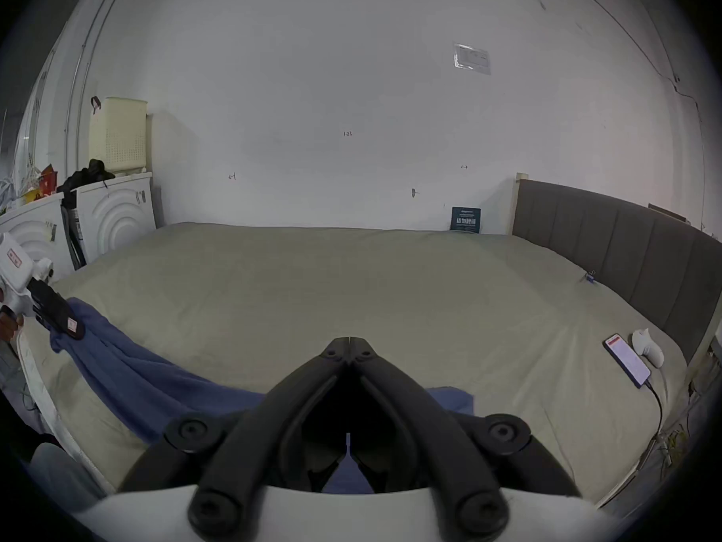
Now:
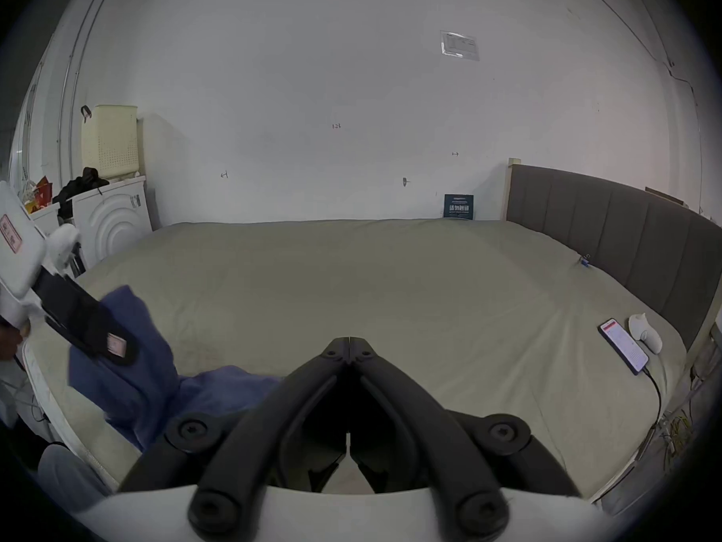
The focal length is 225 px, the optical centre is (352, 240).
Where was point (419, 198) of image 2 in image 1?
[427, 210]
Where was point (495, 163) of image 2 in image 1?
[503, 177]
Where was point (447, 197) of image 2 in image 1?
[455, 210]
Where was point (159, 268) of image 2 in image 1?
[162, 266]
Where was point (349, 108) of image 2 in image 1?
[361, 116]
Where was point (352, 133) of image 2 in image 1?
[363, 142]
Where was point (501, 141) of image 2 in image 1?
[509, 155]
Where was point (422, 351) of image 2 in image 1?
[434, 363]
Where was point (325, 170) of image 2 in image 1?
[334, 177]
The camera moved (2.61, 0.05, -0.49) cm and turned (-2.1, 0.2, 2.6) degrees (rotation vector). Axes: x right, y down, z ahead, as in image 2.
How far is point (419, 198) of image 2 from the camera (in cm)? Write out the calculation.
Match in image 1: (427, 210)
Lens distortion: small
Without the rotation = (427, 210) rotated by (2.1, -0.2, -2.6) degrees = (425, 198)
Shift in x = 425 − 419 = 6 px, too small to triangulate
Depth by eye ≈ 110.9 cm
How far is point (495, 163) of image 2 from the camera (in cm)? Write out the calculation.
Match in image 1: (503, 177)
Lens distortion: too large to triangulate
Depth by eye ≈ 102.1 cm
